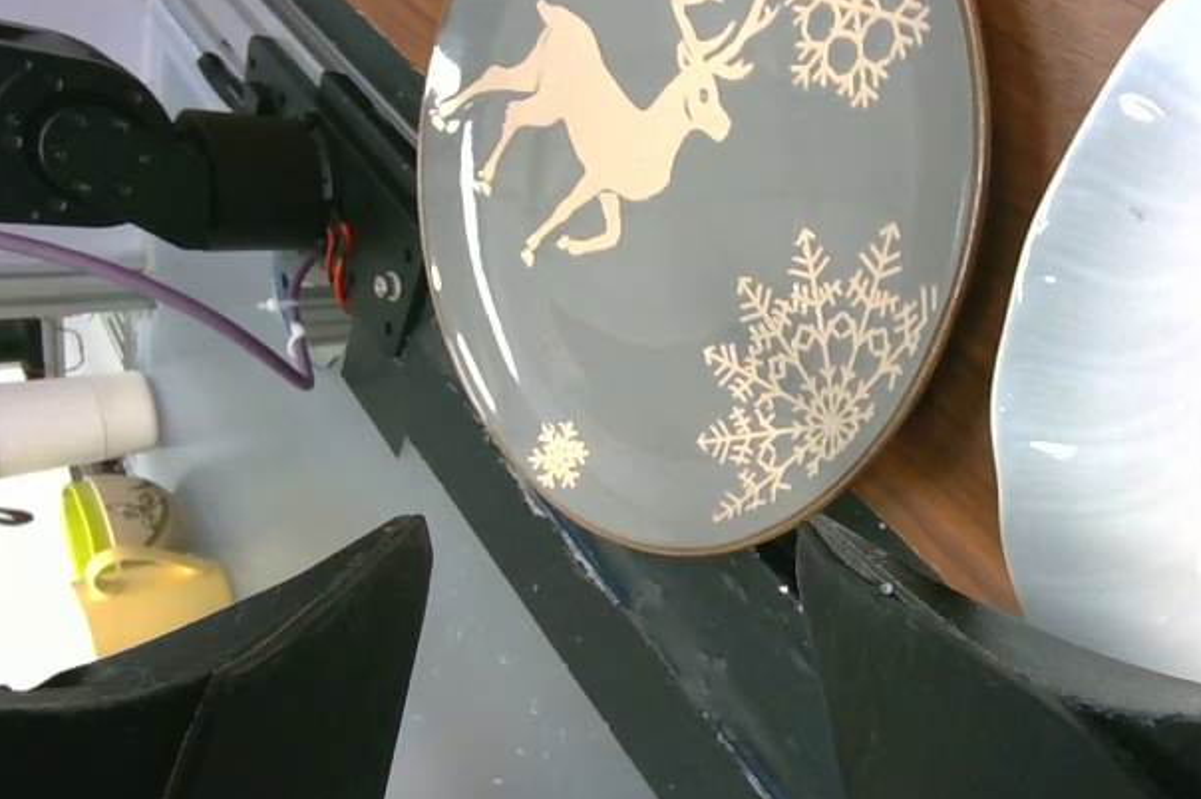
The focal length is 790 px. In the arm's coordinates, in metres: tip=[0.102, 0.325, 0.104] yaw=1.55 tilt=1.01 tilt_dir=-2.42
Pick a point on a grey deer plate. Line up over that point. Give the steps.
Grey deer plate: at (704, 161)
Going straight down, the gripper lands at: (818, 470)
Error right in the image ~ -0.048 m
Error up in the image ~ 0.080 m
Image right, in the arm's axes = (cos(yaw), sin(yaw)) = (cos(1.55), sin(1.55)) = (0.021, 1.000)
Image up, in the arm's axes = (-sin(yaw), cos(yaw)) = (-1.000, 0.021)
Move = error right * image right + error up * image up = -0.048 * (0.021, 1.000) + 0.080 * (-1.000, 0.021) = (-0.081, -0.046) m
New position = tip + move = (0.102, 0.325) + (-0.081, -0.046) = (0.021, 0.279) m
Distance to move = sqrt((-0.081)**2 + (-0.046)**2) = 0.093 m
Lined up before the move (within 0.02 m)? 0.093 >= 0.02, so no
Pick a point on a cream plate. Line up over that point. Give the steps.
Cream plate: at (1114, 380)
Going straight down, the gripper lands at: (818, 470)
Error right in the image ~ 0.066 m
Error up in the image ~ 0.030 m
Image right, in the arm's axes = (cos(yaw), sin(yaw)) = (cos(1.55), sin(1.55)) = (0.021, 1.000)
Image up, in the arm's axes = (-sin(yaw), cos(yaw)) = (-1.000, 0.021)
Move = error right * image right + error up * image up = 0.066 * (0.021, 1.000) + 0.030 * (-1.000, 0.021) = (-0.029, 0.067) m
New position = tip + move = (0.102, 0.325) + (-0.029, 0.067) = (0.073, 0.392) m
Distance to move = sqrt((-0.029)**2 + 0.067**2) = 0.073 m
Lined up before the move (within 0.02 m)? 0.073 >= 0.02, so no
